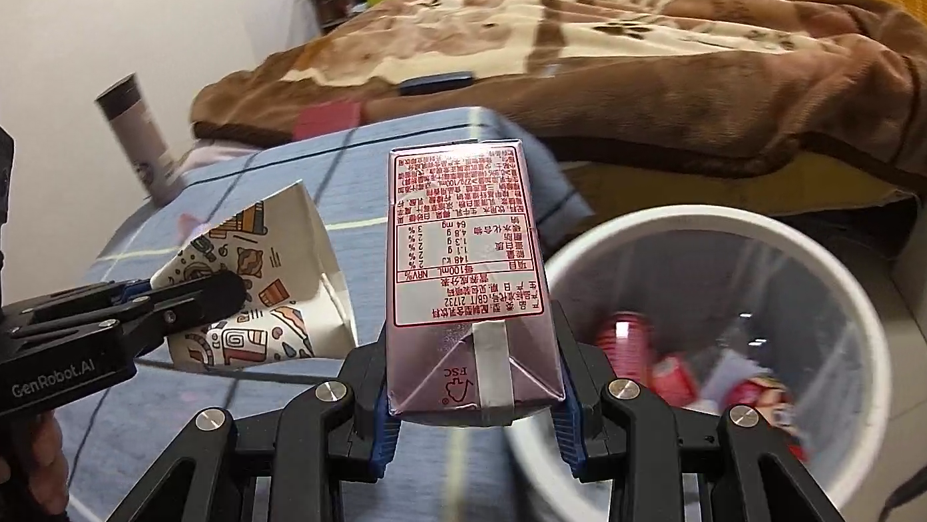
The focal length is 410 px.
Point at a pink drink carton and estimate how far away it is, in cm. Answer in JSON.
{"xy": [474, 354], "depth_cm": 8.1}
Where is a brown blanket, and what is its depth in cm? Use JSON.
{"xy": [726, 71], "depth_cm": 54.7}
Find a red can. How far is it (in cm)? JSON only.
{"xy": [626, 336], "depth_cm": 27.1}
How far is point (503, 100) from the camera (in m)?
0.617
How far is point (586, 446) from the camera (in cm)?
6.6
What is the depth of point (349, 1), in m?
2.264
